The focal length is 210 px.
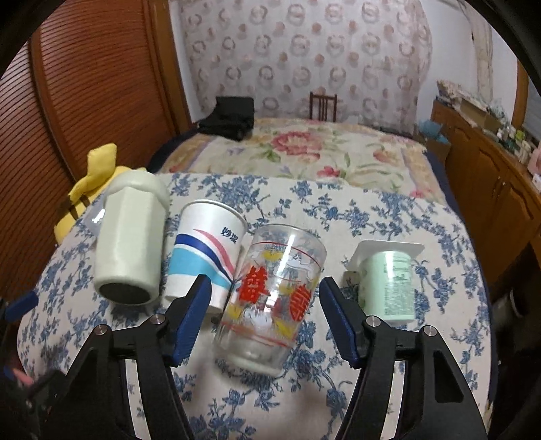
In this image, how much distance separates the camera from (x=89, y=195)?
512 millimetres

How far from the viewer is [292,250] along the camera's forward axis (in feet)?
0.470

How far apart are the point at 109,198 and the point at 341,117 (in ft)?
6.482

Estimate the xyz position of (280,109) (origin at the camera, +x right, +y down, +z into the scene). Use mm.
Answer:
(150, -1088, 1763)

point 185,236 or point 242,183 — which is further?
point 242,183

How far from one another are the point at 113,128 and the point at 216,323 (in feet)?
3.296

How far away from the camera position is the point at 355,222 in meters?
0.234

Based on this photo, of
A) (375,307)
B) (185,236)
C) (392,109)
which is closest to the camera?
(375,307)

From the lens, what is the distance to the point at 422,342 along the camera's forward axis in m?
0.054

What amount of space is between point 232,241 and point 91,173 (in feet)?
2.067

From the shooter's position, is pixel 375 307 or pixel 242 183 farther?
pixel 242 183

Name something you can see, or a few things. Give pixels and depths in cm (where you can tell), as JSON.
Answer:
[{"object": "blue-striped paper cup", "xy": [202, 250], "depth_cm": 15.7}, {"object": "green bottle", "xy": [130, 243], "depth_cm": 15.8}, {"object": "printed clear glass cup", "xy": [274, 297]}, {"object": "green yogurt cup", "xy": [389, 280], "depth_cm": 13.0}, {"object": "floral tablecloth", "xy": [372, 217], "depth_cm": 23.7}]

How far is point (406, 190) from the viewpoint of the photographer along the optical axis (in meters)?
0.674

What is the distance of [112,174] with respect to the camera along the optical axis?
560 mm

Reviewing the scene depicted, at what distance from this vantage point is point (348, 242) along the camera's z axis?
0.708ft

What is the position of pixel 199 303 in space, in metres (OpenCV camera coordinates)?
(-0.033, 0.039, 0.095)

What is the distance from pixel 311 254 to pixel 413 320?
0.317 ft

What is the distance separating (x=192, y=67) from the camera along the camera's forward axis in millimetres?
1558
